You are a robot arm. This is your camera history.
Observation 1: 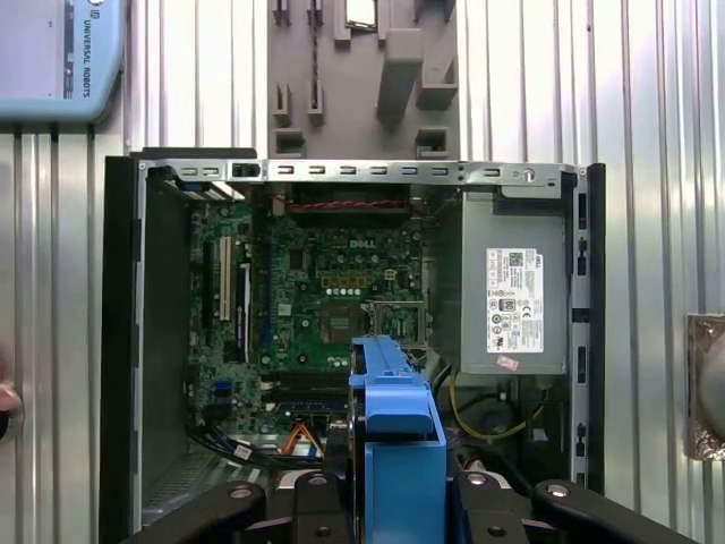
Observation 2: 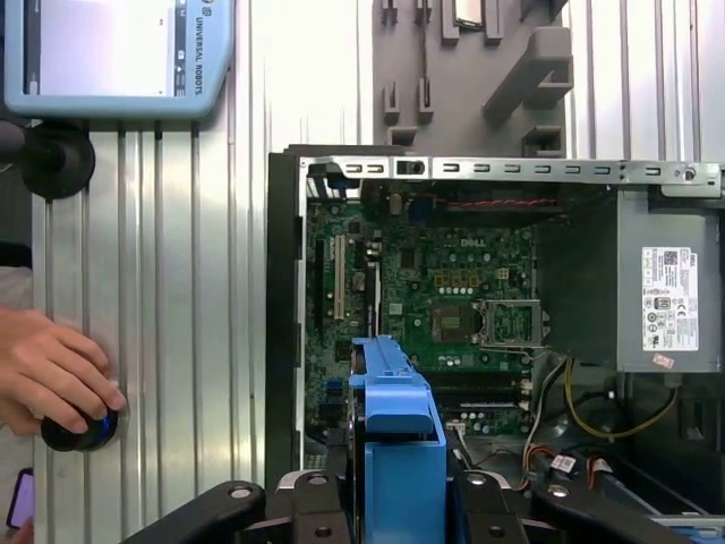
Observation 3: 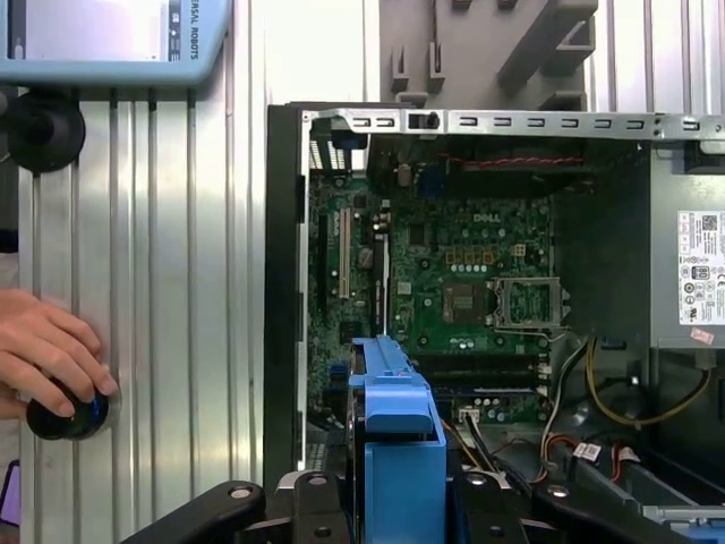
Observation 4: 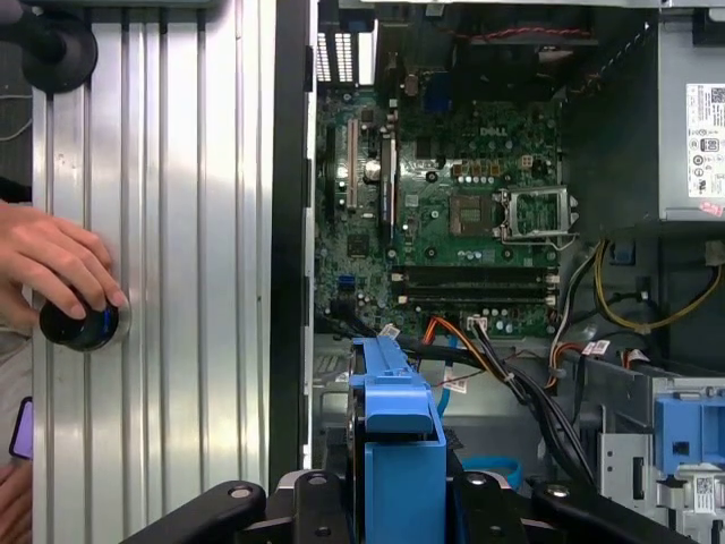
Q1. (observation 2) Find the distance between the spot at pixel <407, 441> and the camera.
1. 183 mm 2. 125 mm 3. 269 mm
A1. 2

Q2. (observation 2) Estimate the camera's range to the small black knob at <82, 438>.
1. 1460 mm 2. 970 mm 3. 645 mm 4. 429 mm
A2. 4

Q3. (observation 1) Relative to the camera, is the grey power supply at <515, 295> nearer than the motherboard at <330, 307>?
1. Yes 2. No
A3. 1

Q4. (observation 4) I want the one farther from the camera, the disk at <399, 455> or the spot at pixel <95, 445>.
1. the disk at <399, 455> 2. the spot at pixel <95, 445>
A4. 2

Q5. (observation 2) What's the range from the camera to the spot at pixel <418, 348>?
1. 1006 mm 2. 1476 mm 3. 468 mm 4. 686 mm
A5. 3

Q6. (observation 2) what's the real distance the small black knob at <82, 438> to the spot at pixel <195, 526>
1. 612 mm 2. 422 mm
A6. 2

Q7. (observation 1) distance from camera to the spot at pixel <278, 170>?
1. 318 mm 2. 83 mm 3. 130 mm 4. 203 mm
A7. 1

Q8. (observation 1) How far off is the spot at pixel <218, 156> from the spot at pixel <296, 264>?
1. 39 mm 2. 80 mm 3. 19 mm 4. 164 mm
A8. 4

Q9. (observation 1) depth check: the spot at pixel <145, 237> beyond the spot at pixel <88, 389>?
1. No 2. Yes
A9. 1

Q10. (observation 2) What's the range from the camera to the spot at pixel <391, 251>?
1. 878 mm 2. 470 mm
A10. 2

